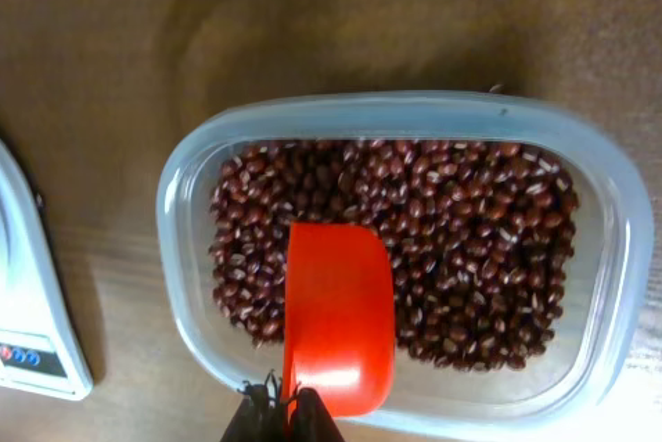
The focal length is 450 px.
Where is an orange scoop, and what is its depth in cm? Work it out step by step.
Position in the image: (338, 295)
Edge pixels: (286, 318), (394, 322)
Apparent size = √((394 − 286)² + (322 − 318)²) = 108 px
Physical size ≈ 2.8 cm
Distance = focal length × physical size ÷ apparent size = 450 × 2.8 ÷ 108 = 11.7 cm
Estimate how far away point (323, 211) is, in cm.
17.8
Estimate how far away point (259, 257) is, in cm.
19.0
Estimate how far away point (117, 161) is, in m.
0.262
